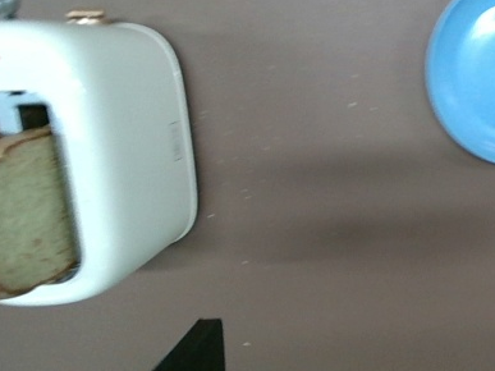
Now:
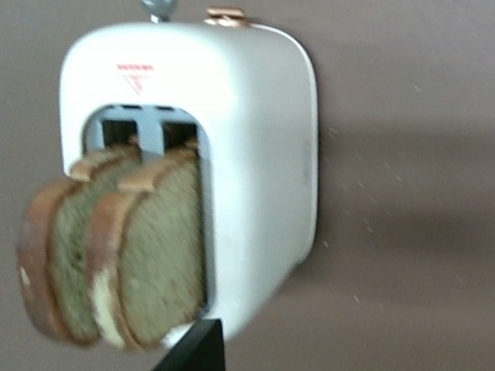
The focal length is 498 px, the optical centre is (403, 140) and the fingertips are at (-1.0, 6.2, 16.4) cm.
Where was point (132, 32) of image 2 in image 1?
out of view
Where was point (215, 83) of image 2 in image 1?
[59, 68]
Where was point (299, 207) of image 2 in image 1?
[171, 180]
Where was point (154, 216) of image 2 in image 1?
[7, 181]
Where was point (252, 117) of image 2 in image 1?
[104, 100]
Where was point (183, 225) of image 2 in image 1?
[43, 192]
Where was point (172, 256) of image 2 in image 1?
[33, 218]
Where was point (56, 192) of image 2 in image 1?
out of view
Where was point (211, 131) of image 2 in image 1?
[62, 111]
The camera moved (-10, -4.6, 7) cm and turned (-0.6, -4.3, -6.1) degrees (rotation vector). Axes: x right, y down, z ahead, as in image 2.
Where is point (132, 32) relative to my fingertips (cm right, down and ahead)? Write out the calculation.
In image 1: out of view, so can't triangulate
Estimated depth: about 30.3 cm
Right of the camera: about -16.7 cm
Down from the camera: about -6.7 cm
Offset = (right, down, depth) - fingertips = (-16.7, -6.7, 30.3) - (-1.0, 6.2, 16.4) = (-15.7, -12.9, 13.9) cm
Between the fingers? no
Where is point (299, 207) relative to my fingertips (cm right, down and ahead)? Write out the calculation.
In image 1: (171, 180)
Lens distortion: small
Corrected for the turn = (171, 180) rotated by (0.6, 4.3, 6.1) degrees = (213, 151)
Shift in x = 213 - 299 = -86 px
Pixels from centre = 213 - 403 = -190 px
Depth = (focal length * move right - pixels from centre * move ahead) / shift = (498 * (-10) - (-190) * 7) / (-86) = (-4980 - (-1330)) / (-86) = -3650 / (-86) = 42.4 cm
Right of the camera = (x - centre x) * depth / focal length = (299 - 403) * 42.4 / 498 = -8.9 cm
Down from the camera = (y - centre y) * depth / focal length = (207 - 140) * 42.4 / 498 = 5.7 cm
Offset = (right, down, depth) - fingertips = (-8.9, 5.7, 42.4) - (-1.0, 6.2, 16.4) = (-7.9, -0.5, 26.0) cm
Between the fingers? no
